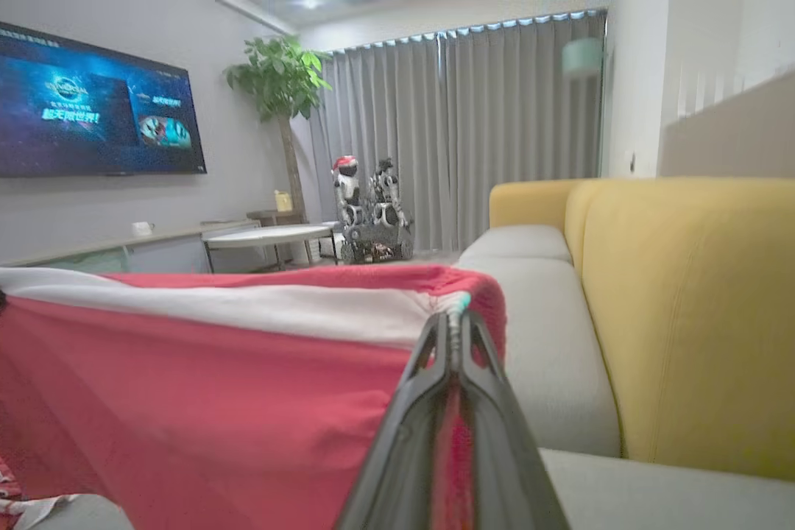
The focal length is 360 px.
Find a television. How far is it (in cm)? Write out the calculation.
Position in the image: (85, 105)
Edges: (92, 46), (92, 174)
Size in pixels = 174 - 46 = 128 px
Physical size ≈ 72.6 cm
Distance = focal length × physical size / size in pixels = 360 × 72.6 / 128 = 204.2 cm
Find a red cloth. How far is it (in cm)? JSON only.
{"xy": [157, 398], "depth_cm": 14.8}
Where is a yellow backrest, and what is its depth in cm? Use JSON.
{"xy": [749, 273], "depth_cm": 42.5}
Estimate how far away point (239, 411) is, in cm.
13.5
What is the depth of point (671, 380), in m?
0.50
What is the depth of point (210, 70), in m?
2.73
